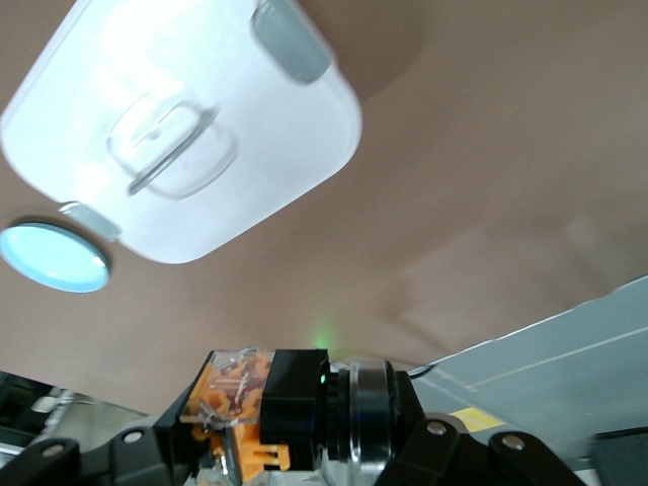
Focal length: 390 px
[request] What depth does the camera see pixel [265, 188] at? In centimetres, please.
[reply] 40.8
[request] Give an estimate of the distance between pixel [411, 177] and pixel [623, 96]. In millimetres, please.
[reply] 268
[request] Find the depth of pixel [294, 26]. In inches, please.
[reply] 11.5
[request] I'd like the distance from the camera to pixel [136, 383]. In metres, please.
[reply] 1.164
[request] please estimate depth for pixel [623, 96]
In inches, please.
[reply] 18.4
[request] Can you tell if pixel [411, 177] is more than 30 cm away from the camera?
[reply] Yes
